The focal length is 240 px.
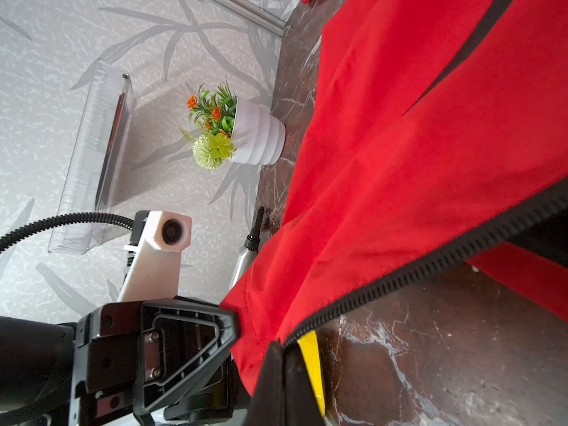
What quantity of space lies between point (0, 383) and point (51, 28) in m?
0.677

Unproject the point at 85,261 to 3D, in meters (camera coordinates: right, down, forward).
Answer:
(-0.461, 0.104, 0.545)

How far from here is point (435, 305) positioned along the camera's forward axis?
187 mm

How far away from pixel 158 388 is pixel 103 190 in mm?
452

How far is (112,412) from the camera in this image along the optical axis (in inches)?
5.79

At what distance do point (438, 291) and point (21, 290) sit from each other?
0.756m

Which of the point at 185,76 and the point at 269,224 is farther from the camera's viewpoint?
the point at 185,76

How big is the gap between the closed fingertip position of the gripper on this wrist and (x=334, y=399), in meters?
0.228

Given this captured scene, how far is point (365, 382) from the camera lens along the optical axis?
0.231 metres

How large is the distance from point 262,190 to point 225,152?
17.6 cm

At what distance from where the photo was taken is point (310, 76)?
18.01 inches

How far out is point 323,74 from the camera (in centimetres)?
27.2

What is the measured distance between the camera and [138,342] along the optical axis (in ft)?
0.546

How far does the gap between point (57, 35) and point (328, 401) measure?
0.822 metres

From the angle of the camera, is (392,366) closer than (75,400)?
No

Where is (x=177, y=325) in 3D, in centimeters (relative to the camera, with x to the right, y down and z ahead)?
(-7.9, 7.8, 17.5)

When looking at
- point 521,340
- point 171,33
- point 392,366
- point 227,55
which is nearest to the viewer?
point 521,340

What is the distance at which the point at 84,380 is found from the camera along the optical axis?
14.5cm

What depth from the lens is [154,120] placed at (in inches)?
23.58

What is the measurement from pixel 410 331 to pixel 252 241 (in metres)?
0.364

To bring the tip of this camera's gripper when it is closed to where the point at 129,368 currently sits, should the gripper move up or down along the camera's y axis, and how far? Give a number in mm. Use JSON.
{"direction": "down", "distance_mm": 49}

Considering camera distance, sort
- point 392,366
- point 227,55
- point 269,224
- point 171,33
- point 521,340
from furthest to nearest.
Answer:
point 227,55
point 171,33
point 269,224
point 392,366
point 521,340

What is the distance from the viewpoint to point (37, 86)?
1.652 feet

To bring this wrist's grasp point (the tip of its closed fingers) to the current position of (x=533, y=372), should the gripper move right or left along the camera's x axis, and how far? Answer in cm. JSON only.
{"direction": "right", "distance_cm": 14.1}

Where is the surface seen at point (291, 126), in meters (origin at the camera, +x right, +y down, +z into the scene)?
(0.015, -0.170, 0.502)

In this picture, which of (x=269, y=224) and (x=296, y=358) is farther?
(x=269, y=224)

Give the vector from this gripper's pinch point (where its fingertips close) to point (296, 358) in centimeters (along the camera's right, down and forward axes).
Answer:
(0.7, -0.6, -1.5)
